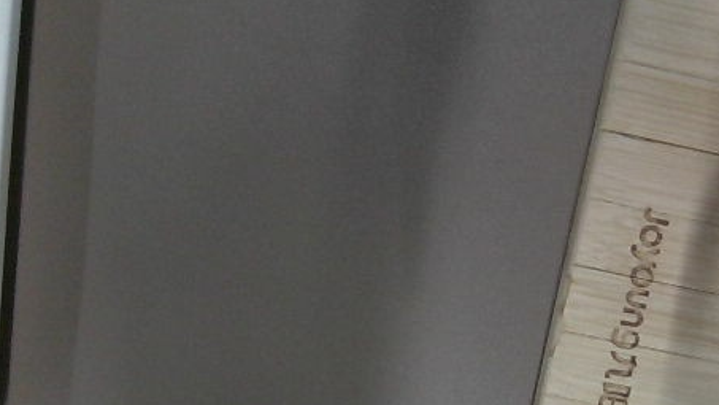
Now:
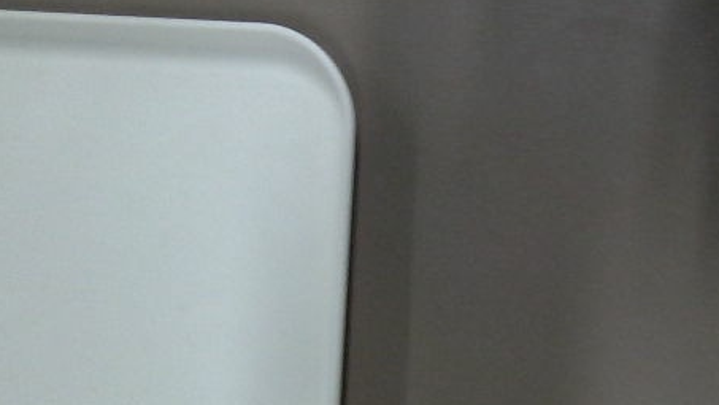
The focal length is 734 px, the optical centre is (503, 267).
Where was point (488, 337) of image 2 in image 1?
[178, 178]
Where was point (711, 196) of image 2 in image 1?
[421, 42]
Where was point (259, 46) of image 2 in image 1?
out of view
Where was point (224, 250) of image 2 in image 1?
out of view
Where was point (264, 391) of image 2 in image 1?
out of view
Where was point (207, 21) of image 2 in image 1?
out of view
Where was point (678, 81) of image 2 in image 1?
out of view
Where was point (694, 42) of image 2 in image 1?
out of view
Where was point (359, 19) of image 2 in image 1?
out of view
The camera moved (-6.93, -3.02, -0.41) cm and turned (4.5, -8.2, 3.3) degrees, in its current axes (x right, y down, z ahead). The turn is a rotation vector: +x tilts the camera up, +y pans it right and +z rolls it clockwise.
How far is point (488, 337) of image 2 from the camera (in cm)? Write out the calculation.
Same point in image 1: (178, 178)
Lens distortion: small
With the camera's turn undone = (178, 178) rotated by (-4.5, 8.2, -3.3) degrees = (296, 254)
Parallax in x = 296 - 488 = -192 px
Pixels from centre = 296 - 503 = -207 px
Depth = (focal length * move right - pixels from centre * move ahead) / parallax = (734 * (-6.93) - (-207) * (-0.41)) / (-192) = (-5086.62 - 84.87) / (-192) = -5171.49 / (-192) = 26.9 cm
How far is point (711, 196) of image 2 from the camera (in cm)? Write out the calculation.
Same point in image 1: (421, 42)
Lens distortion: small
With the camera's turn undone = (421, 42) rotated by (-4.5, 8.2, -3.3) degrees = (516, 107)
Parallax in x = 516 - 711 = -195 px
Pixels from centre = 516 - 503 = 13 px
Depth = (focal length * move right - pixels from centre * move ahead) / parallax = (734 * (-6.93) - 13 * (-0.41)) / (-195) = (-5086.62 - (-5.33)) / (-195) = -5081.29 / (-195) = 26.1 cm
